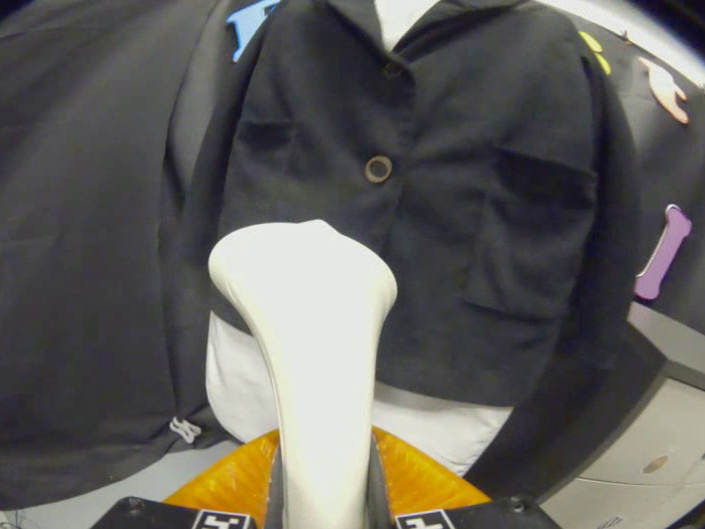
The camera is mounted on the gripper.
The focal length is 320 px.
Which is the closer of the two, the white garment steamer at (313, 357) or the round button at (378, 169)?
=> the white garment steamer
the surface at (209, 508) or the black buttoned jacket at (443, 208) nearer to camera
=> the surface at (209, 508)
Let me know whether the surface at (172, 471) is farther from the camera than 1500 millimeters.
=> no
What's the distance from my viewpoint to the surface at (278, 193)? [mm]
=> 277 millimeters
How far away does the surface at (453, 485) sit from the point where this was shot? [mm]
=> 77 millimeters
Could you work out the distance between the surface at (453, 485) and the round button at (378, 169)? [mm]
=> 236 millimeters
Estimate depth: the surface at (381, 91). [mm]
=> 237 millimeters
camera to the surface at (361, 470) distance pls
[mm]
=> 94 millimeters
